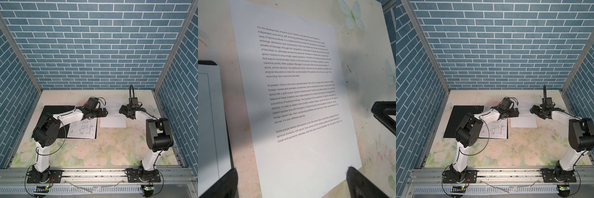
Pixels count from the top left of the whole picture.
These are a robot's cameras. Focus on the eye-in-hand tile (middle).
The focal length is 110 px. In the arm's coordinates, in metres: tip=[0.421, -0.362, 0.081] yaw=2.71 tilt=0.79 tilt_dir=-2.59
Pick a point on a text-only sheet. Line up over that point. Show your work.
Text-only sheet: at (300, 85)
Spot straight below the gripper: (267, 155)
Error right in the picture ≈ 0.053 m
Error up in the picture ≈ 0.099 m
Picture right, in the arm's axes = (cos(yaw), sin(yaw)) = (cos(2.71), sin(2.71)) = (-0.908, 0.418)
Picture up, in the arm's axes = (-sin(yaw), cos(yaw)) = (-0.418, -0.908)
Move = error right × picture right + error up × picture up = 0.053 × (-0.908, 0.418) + 0.099 × (-0.418, -0.908) = (-0.090, -0.068) m
Target = tip + move = (0.421, -0.362) + (-0.090, -0.068) = (0.331, -0.430) m
Distance to move = √((-0.090)² + (-0.068)²) = 0.113 m
Lined up before the move (within 0.02 m)? 0.113 ≥ 0.02, so no
